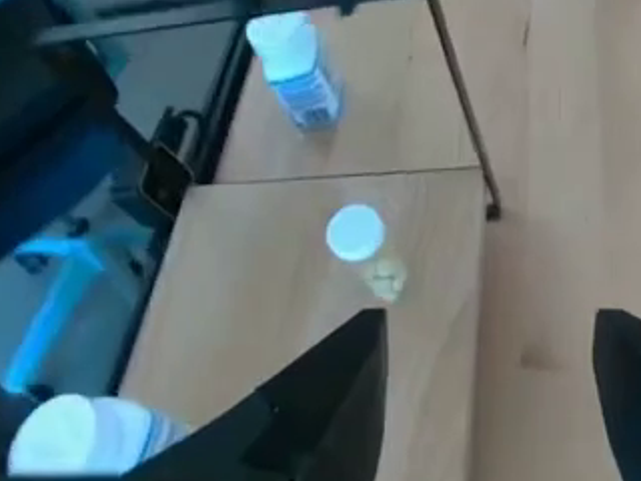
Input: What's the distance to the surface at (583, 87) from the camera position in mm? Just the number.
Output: 412
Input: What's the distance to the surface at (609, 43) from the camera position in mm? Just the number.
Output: 422
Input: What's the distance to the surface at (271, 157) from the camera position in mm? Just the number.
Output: 497
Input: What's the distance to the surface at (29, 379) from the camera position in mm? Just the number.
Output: 1514
